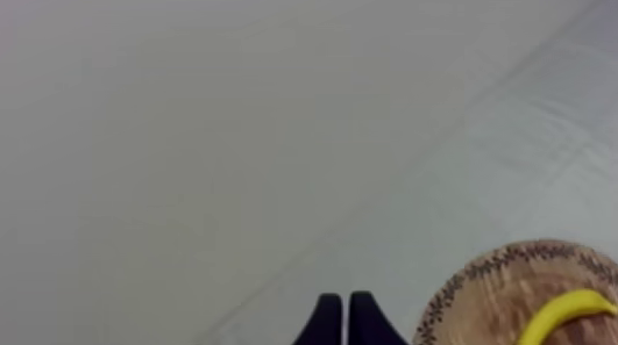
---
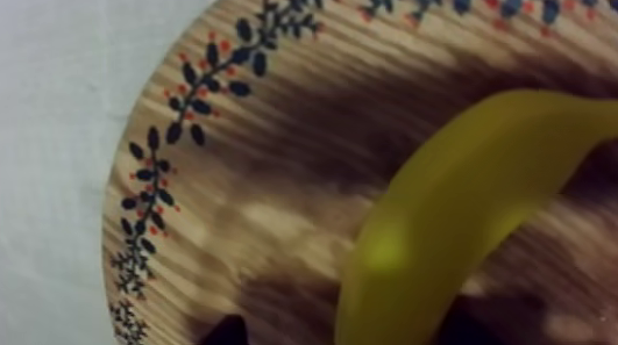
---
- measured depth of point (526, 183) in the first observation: 636 millimetres
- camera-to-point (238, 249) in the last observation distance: 197 millimetres
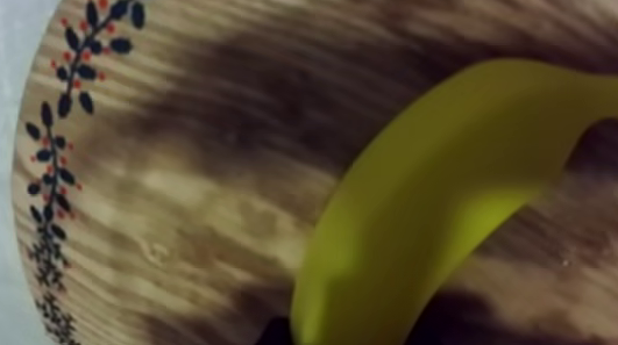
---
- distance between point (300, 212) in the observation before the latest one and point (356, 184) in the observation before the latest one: 27 millimetres
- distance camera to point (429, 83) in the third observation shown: 125 millimetres
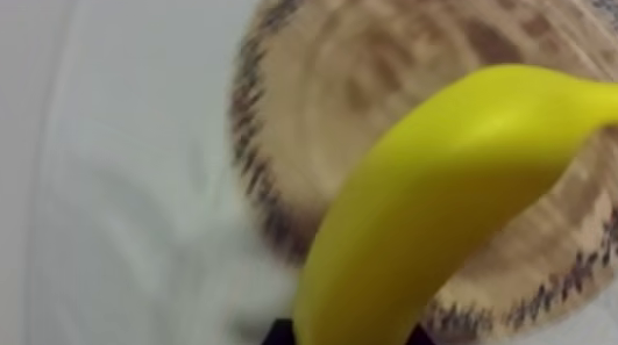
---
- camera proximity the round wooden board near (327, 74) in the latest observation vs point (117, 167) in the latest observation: The round wooden board near (327, 74) in the latest observation
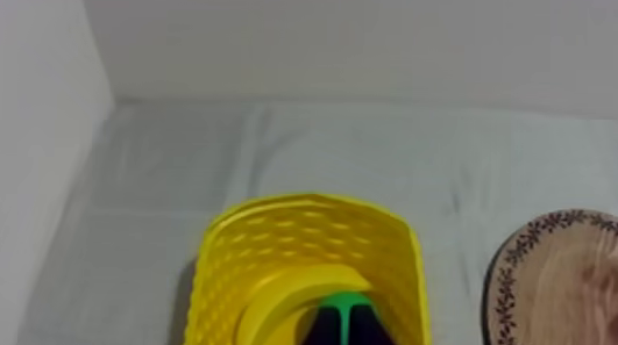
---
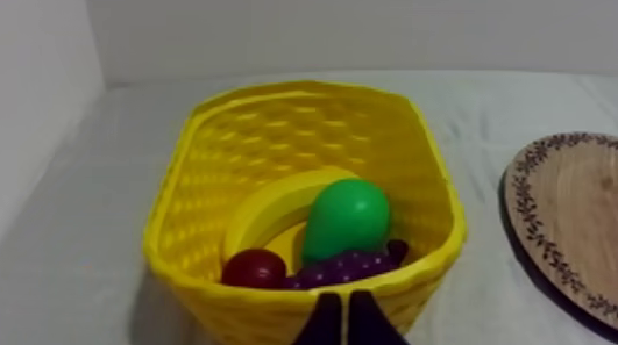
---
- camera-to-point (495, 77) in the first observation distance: 722 millimetres
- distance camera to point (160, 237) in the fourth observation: 414 millimetres
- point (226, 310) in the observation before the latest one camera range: 385 millimetres
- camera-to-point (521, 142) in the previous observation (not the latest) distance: 583 millimetres
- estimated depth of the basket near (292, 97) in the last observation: 383 millimetres
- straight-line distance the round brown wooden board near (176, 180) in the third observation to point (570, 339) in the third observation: 161 millimetres
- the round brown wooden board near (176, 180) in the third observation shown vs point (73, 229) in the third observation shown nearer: The round brown wooden board near (176, 180) in the third observation shown
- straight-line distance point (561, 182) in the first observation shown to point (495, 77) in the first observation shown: 222 millimetres
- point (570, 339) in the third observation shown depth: 141 millimetres
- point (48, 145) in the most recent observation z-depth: 501 millimetres
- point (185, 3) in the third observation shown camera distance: 135 millimetres
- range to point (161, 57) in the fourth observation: 392 millimetres
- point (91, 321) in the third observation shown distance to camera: 210 millimetres
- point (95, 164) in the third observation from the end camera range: 420 millimetres
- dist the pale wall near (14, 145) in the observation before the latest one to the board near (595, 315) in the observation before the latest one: 665 millimetres
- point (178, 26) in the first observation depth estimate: 458 millimetres
